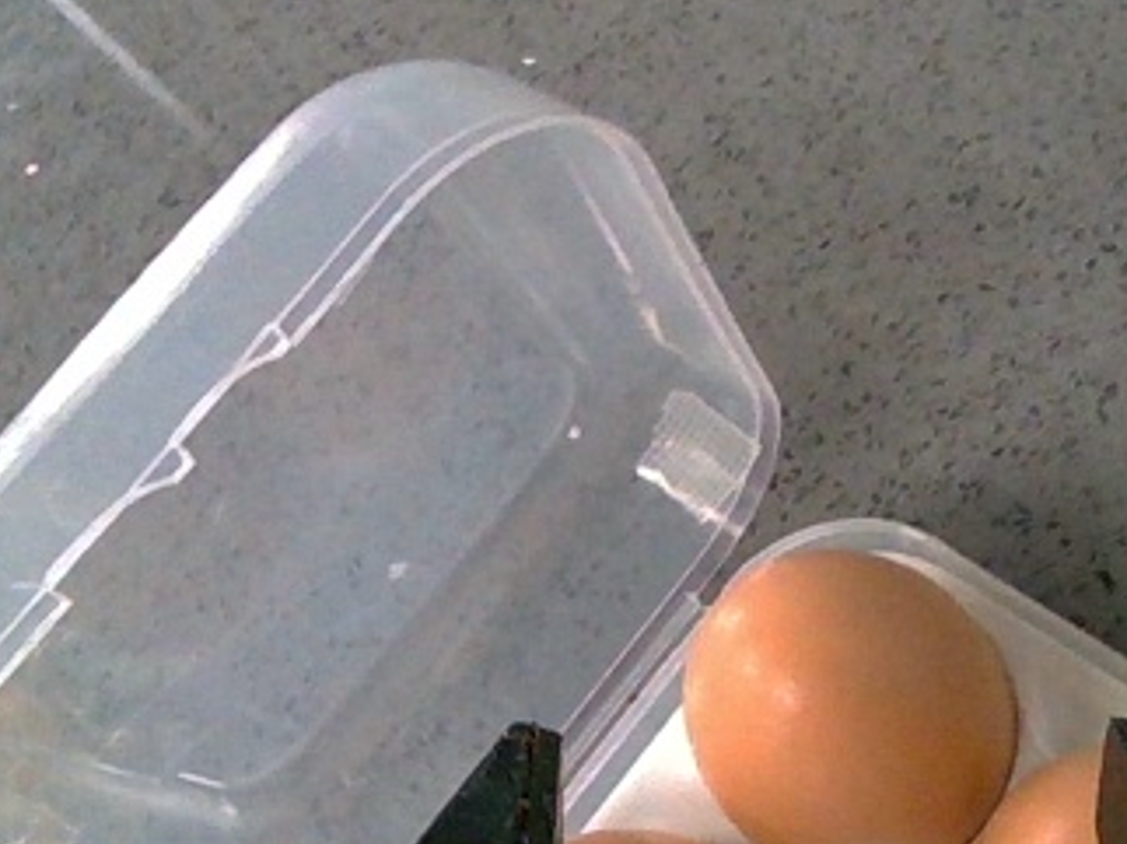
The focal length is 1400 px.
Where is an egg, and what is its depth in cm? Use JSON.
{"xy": [848, 702], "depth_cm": 16.6}
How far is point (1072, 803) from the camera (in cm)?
14.8
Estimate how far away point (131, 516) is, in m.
0.111
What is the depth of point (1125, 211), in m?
0.250
